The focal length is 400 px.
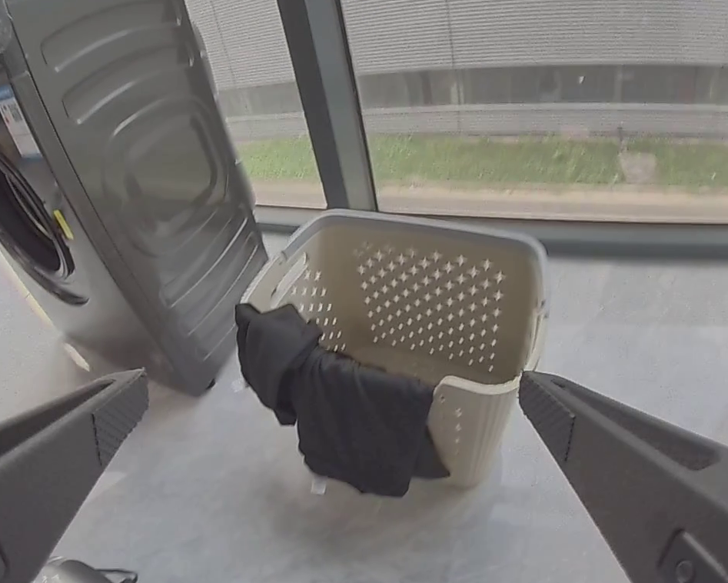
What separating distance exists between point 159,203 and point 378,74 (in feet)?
1.91

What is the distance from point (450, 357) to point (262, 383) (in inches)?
16.64

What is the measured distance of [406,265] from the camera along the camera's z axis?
0.68 metres

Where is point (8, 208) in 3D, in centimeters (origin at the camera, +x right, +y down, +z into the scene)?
(-81.3, -13.7, 69.9)

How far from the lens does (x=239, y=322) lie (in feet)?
1.73

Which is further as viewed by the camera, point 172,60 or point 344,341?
point 344,341

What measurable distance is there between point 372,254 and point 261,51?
63.3cm

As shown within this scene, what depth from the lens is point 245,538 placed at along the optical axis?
648 millimetres

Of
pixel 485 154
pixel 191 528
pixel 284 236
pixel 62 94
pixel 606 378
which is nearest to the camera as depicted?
pixel 62 94

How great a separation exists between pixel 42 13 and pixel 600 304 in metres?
1.17

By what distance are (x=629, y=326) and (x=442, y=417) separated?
577 millimetres

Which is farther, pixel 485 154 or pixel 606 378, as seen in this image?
pixel 485 154

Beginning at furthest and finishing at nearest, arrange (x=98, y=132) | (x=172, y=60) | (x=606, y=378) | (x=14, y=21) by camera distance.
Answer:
(x=606, y=378), (x=172, y=60), (x=98, y=132), (x=14, y=21)

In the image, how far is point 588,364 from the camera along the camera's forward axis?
0.78 m

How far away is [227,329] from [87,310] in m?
0.31

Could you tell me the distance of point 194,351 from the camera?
2.608 ft

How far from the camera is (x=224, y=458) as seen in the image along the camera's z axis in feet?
2.49

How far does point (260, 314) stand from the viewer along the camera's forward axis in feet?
1.67

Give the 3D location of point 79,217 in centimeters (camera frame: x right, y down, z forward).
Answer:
(-41.6, -8.7, 49.5)

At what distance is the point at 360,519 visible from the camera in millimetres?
655

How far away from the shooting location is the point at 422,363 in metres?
0.85

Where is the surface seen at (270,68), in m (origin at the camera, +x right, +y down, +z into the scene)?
(-0.241, -0.569, 0.903)

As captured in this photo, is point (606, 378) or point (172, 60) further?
point (606, 378)
